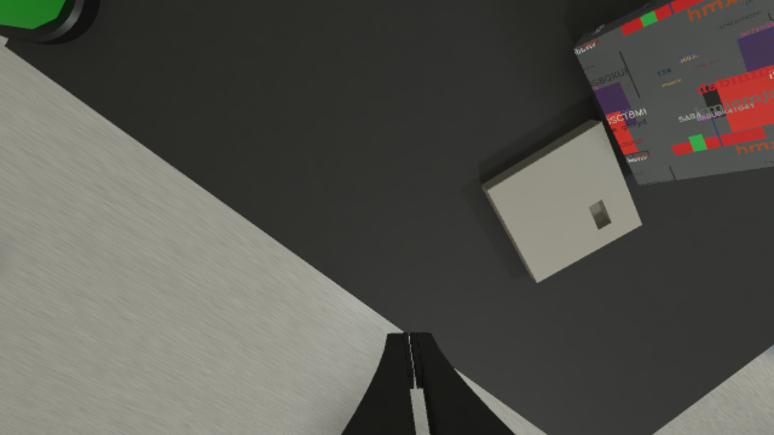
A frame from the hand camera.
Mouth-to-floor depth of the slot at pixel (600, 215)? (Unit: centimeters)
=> Approx. 1.0 centimetres
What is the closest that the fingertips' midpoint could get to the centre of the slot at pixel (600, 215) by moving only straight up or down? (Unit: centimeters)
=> Approx. 20.6 centimetres
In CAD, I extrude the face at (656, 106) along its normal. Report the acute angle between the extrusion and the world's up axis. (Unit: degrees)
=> Approx. 51 deg
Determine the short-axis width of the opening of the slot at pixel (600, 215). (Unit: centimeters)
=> Approx. 1.3 centimetres
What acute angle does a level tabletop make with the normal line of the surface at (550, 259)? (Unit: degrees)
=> Approx. 90 deg
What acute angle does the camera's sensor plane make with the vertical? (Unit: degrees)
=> Approx. 70 deg
